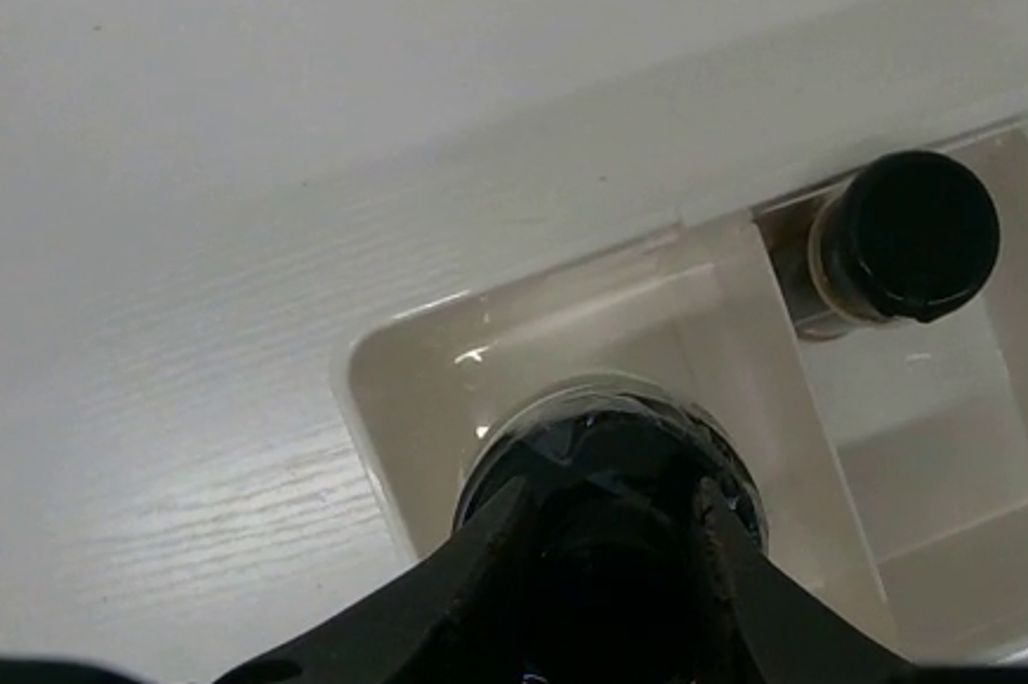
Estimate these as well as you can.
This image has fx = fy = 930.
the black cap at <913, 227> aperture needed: 40 millimeters
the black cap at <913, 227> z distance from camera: 221 millimeters
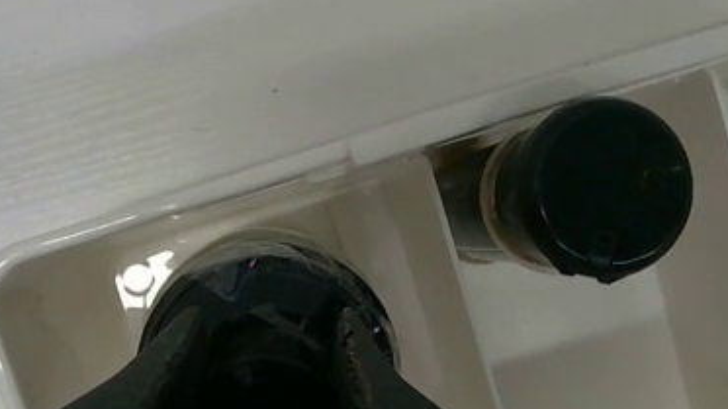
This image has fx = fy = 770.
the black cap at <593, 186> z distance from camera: 169 millimeters
